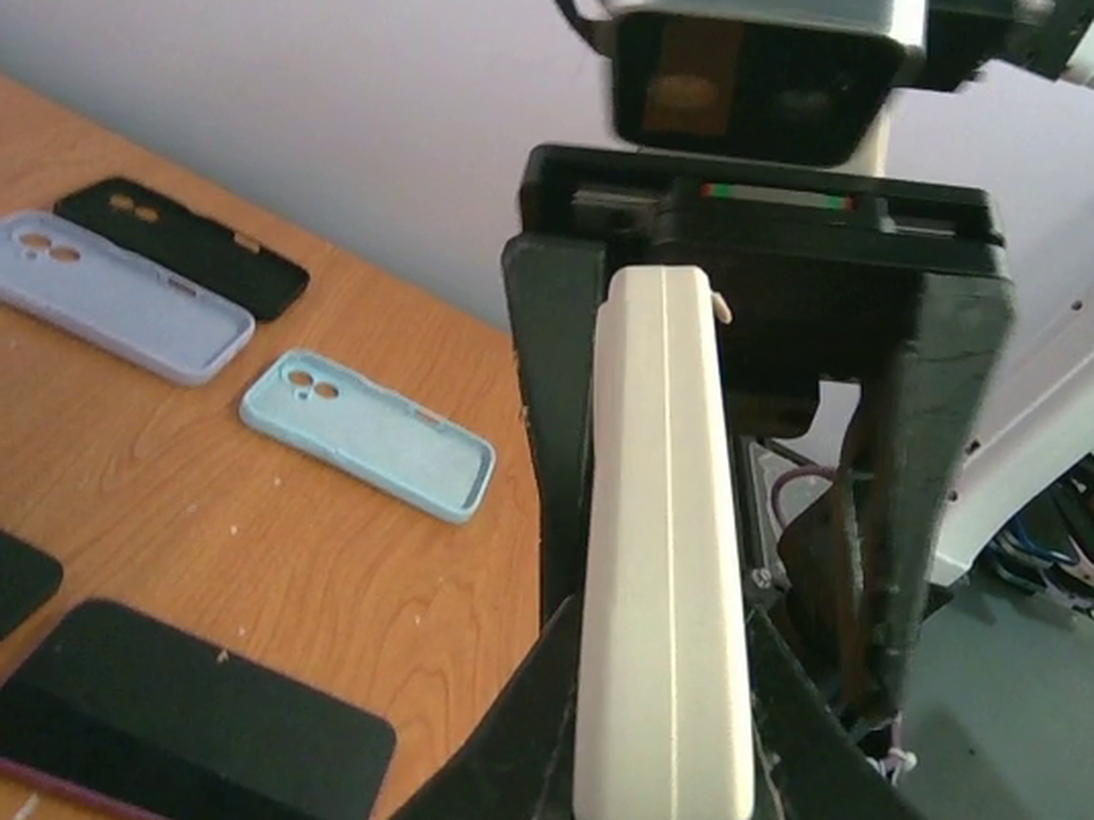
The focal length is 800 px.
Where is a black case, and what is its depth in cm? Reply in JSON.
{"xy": [125, 211], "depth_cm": 54.3}
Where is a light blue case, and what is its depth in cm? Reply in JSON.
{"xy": [311, 400], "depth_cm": 50.1}
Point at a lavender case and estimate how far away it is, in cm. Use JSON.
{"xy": [66, 276], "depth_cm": 47.0}
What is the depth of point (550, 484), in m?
0.14
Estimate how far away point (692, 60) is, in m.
0.12
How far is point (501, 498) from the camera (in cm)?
52.8
